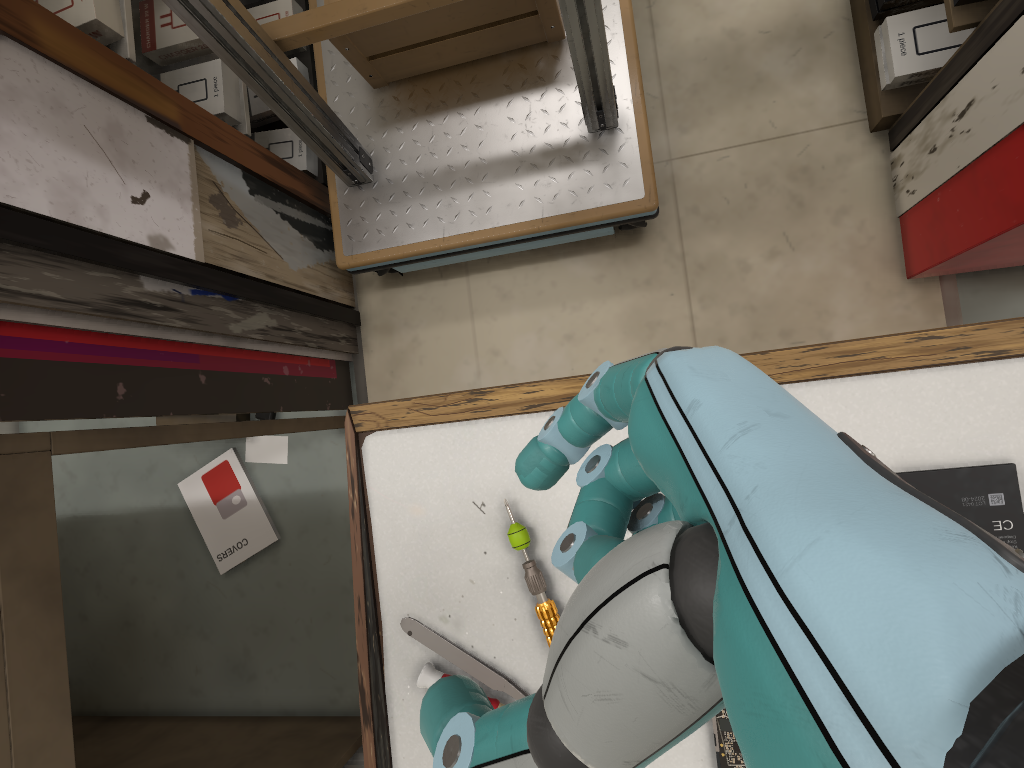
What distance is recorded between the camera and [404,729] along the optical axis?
395 millimetres

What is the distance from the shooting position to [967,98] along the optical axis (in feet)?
2.495

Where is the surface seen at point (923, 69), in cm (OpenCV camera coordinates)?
(61.9, -47.3, 90.9)

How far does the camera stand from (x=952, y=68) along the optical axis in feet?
2.599

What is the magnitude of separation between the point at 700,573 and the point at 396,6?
854 mm

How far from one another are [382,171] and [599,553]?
101.3cm

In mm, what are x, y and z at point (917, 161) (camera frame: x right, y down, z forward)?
(612, -336, 912)

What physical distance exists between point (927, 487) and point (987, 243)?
633 mm

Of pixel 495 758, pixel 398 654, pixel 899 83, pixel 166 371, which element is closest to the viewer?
pixel 495 758

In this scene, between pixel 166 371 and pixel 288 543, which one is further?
pixel 288 543

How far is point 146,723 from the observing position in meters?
1.295

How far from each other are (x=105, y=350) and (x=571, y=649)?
0.759 m

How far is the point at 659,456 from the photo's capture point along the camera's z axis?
4.62 inches

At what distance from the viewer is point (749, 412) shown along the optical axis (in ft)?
0.351

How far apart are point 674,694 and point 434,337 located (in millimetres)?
1125

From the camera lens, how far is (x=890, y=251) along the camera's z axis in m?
1.007

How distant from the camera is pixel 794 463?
0.302ft

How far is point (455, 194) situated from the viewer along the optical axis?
101.1 cm

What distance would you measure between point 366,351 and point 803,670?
120.9cm

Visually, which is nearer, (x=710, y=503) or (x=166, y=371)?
(x=710, y=503)

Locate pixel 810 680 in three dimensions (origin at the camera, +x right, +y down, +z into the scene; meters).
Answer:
(0.034, 0.034, 0.068)

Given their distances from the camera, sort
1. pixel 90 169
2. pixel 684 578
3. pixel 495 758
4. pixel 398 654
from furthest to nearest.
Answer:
pixel 90 169 > pixel 398 654 > pixel 495 758 > pixel 684 578
